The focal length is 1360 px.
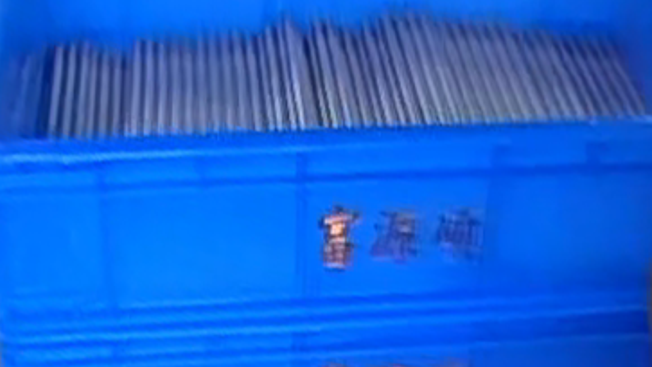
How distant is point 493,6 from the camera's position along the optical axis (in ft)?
2.732

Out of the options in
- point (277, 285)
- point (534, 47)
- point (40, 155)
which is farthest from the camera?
point (534, 47)

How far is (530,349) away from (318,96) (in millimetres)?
241

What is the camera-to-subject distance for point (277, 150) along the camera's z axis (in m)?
0.602

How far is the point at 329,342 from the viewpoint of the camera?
26.81 inches

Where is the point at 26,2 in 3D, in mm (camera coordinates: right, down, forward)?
(-170, -102, 788)

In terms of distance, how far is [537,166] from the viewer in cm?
62.4

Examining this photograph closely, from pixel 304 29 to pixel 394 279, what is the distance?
0.735 feet

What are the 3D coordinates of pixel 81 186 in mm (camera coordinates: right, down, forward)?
(-107, 1, 603)

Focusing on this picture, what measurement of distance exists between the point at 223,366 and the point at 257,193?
108 mm

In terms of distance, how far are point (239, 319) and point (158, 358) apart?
45 mm

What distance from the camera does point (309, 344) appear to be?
68.2 centimetres

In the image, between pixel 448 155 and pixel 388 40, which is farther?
pixel 388 40

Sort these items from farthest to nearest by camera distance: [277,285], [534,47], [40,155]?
[534,47] > [277,285] > [40,155]

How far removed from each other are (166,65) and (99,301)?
206mm

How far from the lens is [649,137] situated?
619mm

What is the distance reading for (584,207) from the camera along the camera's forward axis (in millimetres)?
642

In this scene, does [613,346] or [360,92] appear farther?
[360,92]

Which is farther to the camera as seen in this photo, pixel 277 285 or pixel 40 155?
pixel 277 285

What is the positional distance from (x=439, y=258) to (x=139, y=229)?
146mm

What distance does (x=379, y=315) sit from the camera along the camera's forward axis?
2.209 feet

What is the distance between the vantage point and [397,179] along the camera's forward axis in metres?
0.627

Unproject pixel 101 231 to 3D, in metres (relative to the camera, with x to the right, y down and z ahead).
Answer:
(-0.102, 0.022, 0.623)
